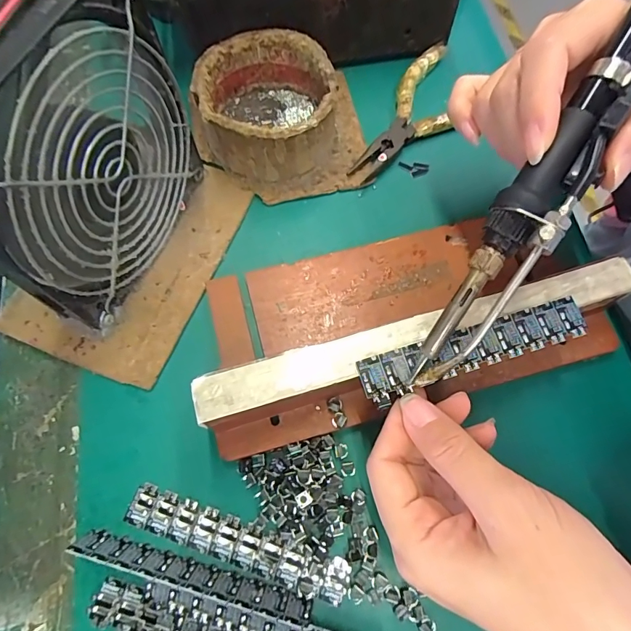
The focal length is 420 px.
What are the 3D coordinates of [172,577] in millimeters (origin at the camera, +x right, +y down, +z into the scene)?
(-62, 114, 180)

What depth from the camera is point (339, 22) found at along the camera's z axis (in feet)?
0.942

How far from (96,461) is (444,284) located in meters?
0.207

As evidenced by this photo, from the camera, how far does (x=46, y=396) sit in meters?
0.227

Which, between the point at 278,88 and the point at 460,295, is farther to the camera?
the point at 278,88

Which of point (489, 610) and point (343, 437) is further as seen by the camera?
point (343, 437)

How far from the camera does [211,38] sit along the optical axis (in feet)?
0.935

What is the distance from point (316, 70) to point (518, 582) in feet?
0.942

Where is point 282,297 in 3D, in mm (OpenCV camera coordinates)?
(-19, -10, 240)

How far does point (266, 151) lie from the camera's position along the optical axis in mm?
250

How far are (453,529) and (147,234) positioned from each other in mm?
207

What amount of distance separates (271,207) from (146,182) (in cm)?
7.6

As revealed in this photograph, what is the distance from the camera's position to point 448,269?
0.244m

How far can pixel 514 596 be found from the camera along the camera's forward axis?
0.129 meters

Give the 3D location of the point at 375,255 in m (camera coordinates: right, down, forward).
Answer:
(0.035, -0.034, 0.249)

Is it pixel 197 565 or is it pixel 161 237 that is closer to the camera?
pixel 197 565

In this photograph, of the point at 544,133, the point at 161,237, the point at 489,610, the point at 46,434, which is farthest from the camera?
the point at 161,237

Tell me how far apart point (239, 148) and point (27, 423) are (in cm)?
18.8

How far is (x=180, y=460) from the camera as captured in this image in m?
0.211

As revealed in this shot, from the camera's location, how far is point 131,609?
18.5 cm

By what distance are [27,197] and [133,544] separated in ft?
0.506

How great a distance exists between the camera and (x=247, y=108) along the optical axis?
0.298m

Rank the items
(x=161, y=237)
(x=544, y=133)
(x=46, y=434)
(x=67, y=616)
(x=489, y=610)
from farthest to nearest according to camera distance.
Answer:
1. (x=161, y=237)
2. (x=46, y=434)
3. (x=67, y=616)
4. (x=544, y=133)
5. (x=489, y=610)
